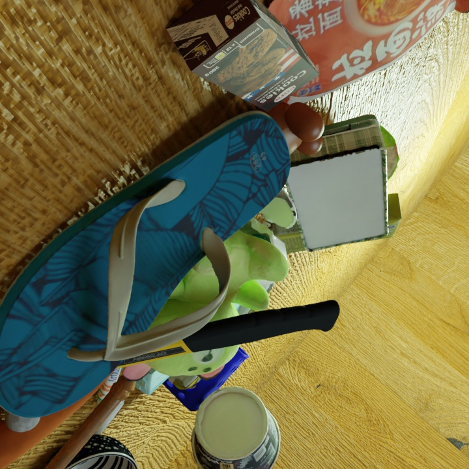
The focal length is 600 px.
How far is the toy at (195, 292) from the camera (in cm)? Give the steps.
Endpoints: (263, 238), (165, 374)
True span ≈ 17.2 cm
Apparent span = √((263 − 165)² + (374 − 238)²) = 168 px
Depth = focal length × true span ÷ apparent span = 600 × 17.2 ÷ 168 = 61.4 cm
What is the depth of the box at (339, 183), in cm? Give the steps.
Endpoints: (333, 123), (333, 246)
True span ≈ 14.6 cm
Apparent span = 246 − 123 = 123 px
Depth = focal length × true span ÷ apparent span = 600 × 14.6 ÷ 123 = 71.2 cm
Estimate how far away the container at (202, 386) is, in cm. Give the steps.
Endpoints: (183, 405), (242, 348)
True span ≈ 12.6 cm
Apparent span = √((242 − 183)² + (405 − 348)²) = 82 px
Depth = focal length × true span ÷ apparent span = 600 × 12.6 ÷ 82 = 92.2 cm
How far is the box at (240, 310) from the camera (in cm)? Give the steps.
Endpoints: (273, 282), (182, 389)
True span ≈ 19.8 cm
Apparent span = √((273 − 182)² + (389 − 282)²) = 140 px
Depth = focal length × true span ÷ apparent span = 600 × 19.8 ÷ 140 = 84.9 cm
